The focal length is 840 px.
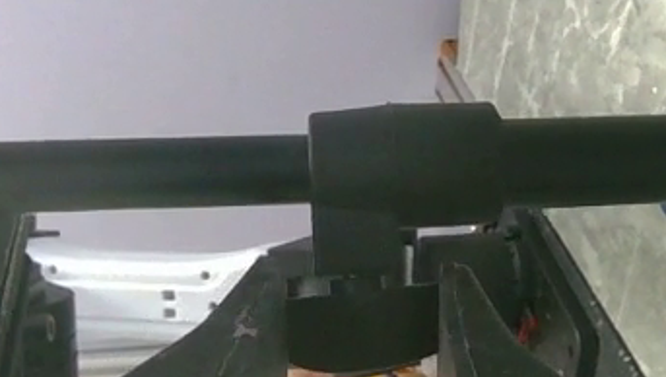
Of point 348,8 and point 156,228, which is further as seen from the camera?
point 156,228

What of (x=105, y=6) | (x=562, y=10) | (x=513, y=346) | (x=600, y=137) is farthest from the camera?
(x=105, y=6)

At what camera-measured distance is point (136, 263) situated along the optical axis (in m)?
0.511

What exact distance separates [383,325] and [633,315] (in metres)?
0.265

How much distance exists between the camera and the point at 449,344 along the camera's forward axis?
0.103 metres

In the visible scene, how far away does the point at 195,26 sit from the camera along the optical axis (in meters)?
0.708

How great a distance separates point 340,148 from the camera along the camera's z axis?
0.138 m

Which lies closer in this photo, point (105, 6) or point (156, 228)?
point (105, 6)

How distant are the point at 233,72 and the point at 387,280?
60.8 cm

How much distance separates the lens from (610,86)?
1.242 feet

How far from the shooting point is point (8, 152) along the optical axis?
0.148m

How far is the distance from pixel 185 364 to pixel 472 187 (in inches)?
2.39

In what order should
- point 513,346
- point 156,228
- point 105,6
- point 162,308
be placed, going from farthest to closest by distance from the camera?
1. point 156,228
2. point 105,6
3. point 162,308
4. point 513,346

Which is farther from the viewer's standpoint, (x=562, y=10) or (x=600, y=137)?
(x=562, y=10)

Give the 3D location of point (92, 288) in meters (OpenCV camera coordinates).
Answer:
(-0.140, 0.059, 0.509)

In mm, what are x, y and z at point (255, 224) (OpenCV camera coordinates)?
(-72, 34, 809)

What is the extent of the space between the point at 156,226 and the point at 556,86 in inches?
19.10

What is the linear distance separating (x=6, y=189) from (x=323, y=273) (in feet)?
0.183

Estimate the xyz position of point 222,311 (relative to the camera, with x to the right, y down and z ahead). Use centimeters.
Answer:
(-1.5, 1.7, 11.7)

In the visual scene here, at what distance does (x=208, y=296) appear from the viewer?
482 mm

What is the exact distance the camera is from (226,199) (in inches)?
5.86

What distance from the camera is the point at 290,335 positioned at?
0.421ft

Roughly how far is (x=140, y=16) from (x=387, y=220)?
1.982ft
